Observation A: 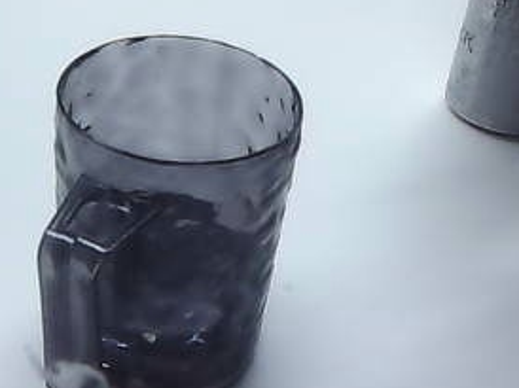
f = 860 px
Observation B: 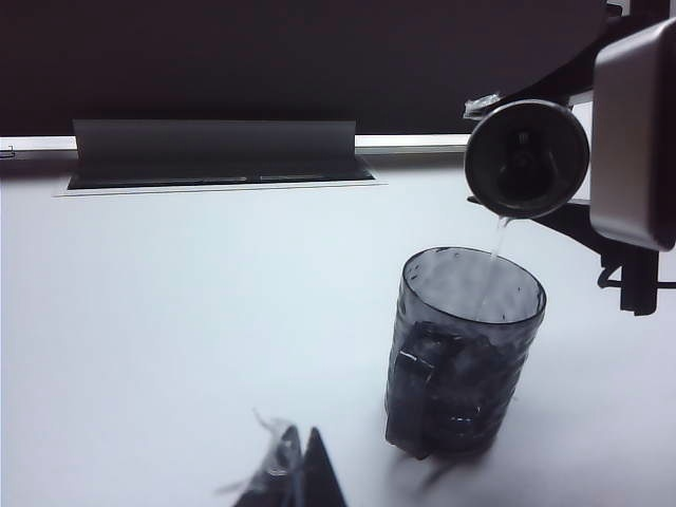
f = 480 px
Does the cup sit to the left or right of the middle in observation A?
left

